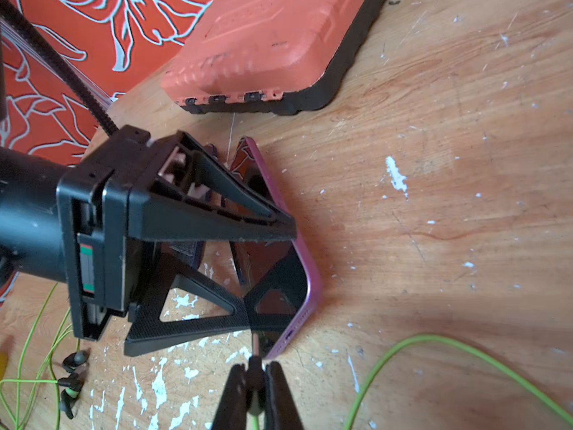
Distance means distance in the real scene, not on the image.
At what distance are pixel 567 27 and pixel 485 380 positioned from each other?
0.604ft

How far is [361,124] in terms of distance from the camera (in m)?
0.222

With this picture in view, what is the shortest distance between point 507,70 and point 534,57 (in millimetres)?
12

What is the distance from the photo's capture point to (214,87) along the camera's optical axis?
0.297m

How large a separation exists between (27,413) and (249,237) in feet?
1.193

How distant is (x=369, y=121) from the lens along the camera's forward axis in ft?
0.719

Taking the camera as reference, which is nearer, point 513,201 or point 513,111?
point 513,201

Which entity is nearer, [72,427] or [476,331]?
[476,331]

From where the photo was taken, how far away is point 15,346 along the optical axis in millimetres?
378

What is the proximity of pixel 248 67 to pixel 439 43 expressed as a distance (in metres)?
0.147

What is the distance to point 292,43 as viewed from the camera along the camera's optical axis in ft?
0.712

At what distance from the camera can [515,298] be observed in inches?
5.11

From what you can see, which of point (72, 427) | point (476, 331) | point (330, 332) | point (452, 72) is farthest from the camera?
point (72, 427)

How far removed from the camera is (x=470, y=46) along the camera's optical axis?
20.4cm

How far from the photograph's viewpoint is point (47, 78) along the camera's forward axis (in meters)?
0.649

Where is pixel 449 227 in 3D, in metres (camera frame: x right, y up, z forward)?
(0.084, -0.006, 0.156)

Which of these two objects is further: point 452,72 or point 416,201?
point 452,72

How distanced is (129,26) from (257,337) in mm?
693

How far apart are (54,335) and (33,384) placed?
0.053 metres

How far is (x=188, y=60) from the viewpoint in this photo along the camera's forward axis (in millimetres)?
339

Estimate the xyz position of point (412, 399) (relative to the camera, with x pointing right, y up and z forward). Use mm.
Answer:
(55, -76, 130)

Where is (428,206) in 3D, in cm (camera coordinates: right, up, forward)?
(7.8, 0.4, 16.7)

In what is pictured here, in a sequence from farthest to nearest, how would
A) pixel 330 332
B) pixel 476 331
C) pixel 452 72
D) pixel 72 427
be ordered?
pixel 72 427 → pixel 452 72 → pixel 330 332 → pixel 476 331
